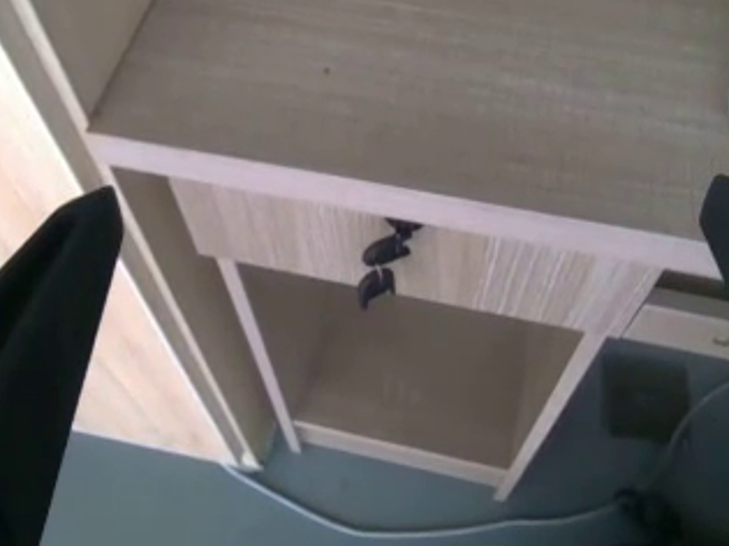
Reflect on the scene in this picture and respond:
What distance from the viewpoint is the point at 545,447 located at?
1.056 metres

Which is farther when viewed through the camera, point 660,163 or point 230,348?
point 230,348

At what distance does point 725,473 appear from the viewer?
1.033 meters

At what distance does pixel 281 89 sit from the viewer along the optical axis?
0.422 meters

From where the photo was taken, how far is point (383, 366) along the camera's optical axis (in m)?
0.983

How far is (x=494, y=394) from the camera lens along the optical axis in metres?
0.966

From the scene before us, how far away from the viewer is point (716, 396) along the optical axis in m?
1.084

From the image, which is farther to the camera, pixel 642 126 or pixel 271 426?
pixel 271 426

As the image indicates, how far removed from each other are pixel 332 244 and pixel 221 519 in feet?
2.191

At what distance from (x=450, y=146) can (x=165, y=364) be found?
1.281 ft

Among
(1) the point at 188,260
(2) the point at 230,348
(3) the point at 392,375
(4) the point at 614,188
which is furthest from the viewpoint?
(3) the point at 392,375

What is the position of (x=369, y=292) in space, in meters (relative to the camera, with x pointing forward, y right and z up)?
(0.453, 0.002, -0.012)

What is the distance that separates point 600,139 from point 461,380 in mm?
609

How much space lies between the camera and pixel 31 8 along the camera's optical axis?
0.338 metres

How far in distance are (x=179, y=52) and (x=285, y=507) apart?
74.1 cm

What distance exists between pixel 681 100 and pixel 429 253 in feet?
0.544

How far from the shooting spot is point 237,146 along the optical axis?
40.2cm

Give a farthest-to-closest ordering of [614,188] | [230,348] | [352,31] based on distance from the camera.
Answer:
[230,348], [352,31], [614,188]

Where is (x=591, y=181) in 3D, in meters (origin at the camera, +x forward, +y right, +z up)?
(0.390, 0.116, 0.047)

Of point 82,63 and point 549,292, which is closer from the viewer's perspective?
point 82,63

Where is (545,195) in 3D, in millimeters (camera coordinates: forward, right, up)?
(385, 92, 39)

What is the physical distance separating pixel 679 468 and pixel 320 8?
2.795 ft

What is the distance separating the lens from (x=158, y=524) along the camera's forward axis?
1019mm
